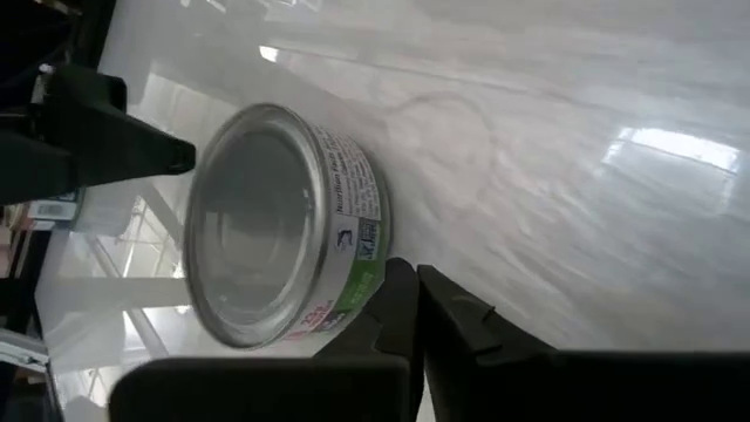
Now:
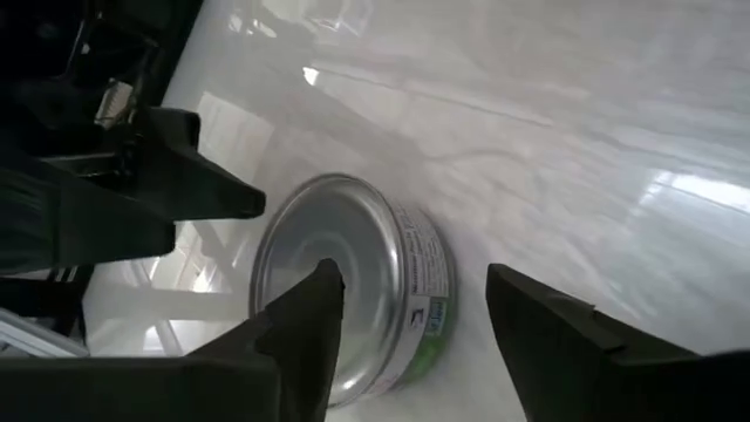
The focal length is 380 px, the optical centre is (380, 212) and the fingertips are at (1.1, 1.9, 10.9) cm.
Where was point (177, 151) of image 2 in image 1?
[94, 108]
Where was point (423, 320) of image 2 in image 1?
[353, 242]
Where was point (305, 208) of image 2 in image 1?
[231, 150]
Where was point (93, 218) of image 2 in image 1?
out of view
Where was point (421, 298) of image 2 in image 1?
[347, 218]
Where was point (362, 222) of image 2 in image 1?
[290, 157]
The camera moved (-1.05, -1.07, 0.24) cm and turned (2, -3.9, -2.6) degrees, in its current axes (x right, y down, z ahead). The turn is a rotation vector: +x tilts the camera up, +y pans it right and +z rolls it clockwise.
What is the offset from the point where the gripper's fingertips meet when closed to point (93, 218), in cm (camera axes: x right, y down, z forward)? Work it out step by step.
Same point in image 1: out of view, so can't triangulate
Estimated depth ≈ 11.5 cm
Right of the camera = (x − centre x) × depth ÷ focal length = (93 − 380) × 11.5 ÷ 380 = -8.7 cm
Down from the camera = (y − centre y) × depth ÷ focal length = (218 − 212) × 11.5 ÷ 380 = 0.2 cm
From the fingertips = (right, down, depth) − fingertips = (-8.7, 0.2, 11.5) − (1.1, 1.9, 10.9) = (-9.8, -1.7, 0.6) cm
Is that point where the fingertips would close? no
